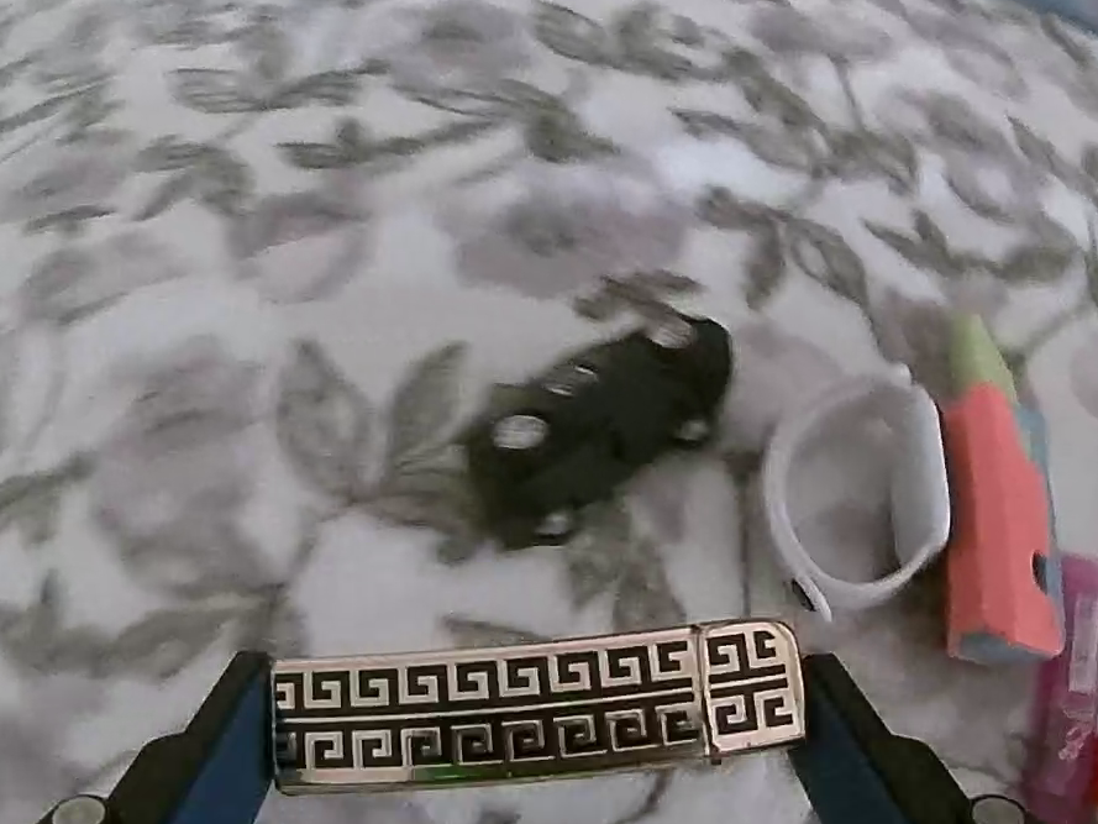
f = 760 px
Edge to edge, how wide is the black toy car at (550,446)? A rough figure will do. roughly 3 cm
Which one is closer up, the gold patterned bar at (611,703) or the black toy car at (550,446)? That would be the gold patterned bar.
